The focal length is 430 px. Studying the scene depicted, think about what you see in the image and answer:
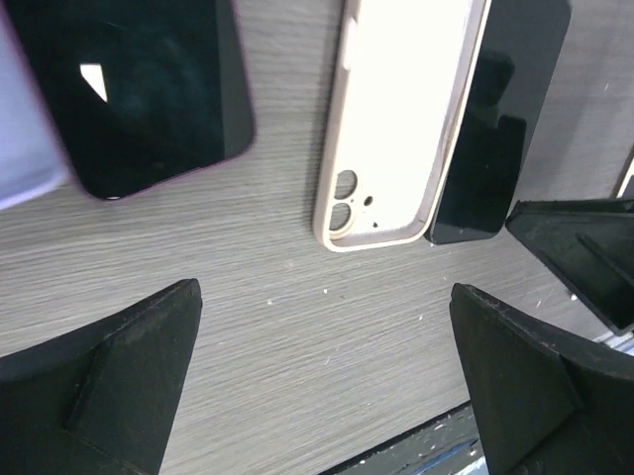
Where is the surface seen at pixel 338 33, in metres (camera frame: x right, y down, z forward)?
(0.009, -0.088, 0.183)

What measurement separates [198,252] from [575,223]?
0.194m

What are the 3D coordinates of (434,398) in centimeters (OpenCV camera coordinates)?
(10.2, 14.0, 36.7)

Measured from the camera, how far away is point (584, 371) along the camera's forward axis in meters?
0.070

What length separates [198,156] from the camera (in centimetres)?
16.3

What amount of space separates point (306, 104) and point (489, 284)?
22.2 cm

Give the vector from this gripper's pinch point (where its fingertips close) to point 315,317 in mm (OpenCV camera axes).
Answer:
(-3, 28, 102)

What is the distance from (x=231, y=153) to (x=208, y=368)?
120mm

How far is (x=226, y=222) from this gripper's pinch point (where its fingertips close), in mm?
69

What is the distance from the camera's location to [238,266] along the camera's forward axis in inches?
8.26

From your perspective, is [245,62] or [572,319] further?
[572,319]

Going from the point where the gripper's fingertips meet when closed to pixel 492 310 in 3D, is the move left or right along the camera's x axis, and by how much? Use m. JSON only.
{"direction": "right", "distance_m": 0.044}

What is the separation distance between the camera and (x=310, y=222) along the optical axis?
219 mm

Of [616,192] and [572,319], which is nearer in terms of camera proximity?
[616,192]

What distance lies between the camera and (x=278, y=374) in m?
0.257

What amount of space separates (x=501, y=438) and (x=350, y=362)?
0.189 m

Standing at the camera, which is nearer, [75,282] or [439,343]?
[75,282]

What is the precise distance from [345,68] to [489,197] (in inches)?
5.45

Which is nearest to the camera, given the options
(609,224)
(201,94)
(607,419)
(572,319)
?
(607,419)

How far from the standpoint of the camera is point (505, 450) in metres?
0.101

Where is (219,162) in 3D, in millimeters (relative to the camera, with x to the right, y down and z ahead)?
(-38, -29, 169)

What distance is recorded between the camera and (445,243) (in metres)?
0.269

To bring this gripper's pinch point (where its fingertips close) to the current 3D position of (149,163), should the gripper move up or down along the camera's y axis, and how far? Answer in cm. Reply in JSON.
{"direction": "up", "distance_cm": 4.5}

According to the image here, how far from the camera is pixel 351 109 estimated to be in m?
0.198

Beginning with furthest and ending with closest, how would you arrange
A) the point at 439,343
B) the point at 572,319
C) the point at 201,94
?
the point at 572,319, the point at 439,343, the point at 201,94

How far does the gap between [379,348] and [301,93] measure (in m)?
0.185

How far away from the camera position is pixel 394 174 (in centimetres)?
22.9
